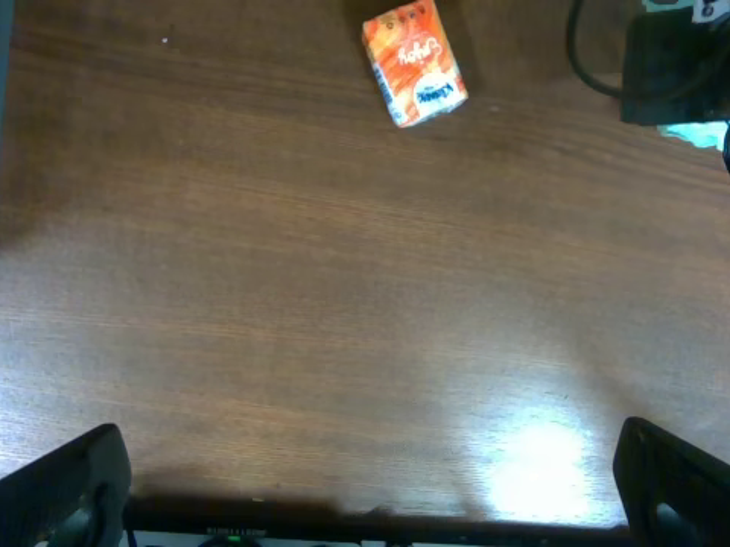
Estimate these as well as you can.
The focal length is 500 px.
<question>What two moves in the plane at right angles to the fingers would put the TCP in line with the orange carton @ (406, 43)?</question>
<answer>right: 2.2 cm and up: 6.6 cm</answer>
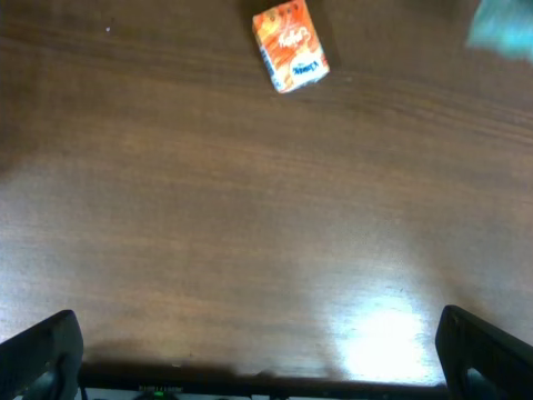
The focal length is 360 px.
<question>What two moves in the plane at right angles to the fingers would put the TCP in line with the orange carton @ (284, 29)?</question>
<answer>right: 2.2 cm and up: 6.8 cm</answer>
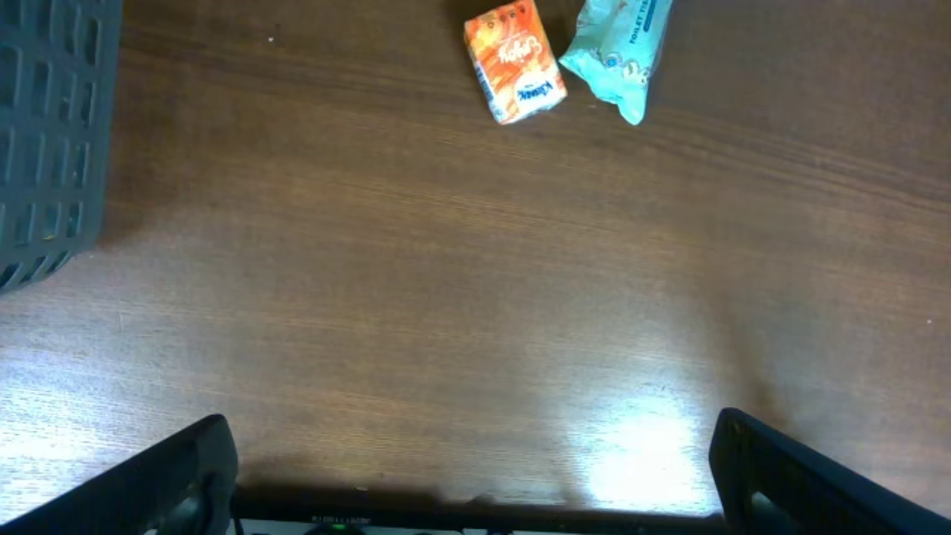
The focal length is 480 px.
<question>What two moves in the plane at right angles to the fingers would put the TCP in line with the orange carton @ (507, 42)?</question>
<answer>right: 2.2 cm and up: 6.6 cm</answer>
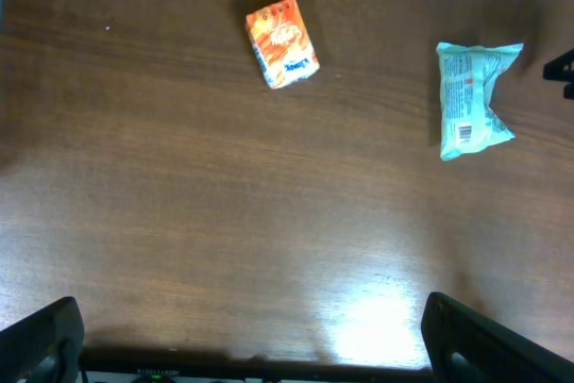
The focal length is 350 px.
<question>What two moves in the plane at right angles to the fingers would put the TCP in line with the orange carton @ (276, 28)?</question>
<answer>right: 2.2 cm and up: 6.8 cm</answer>
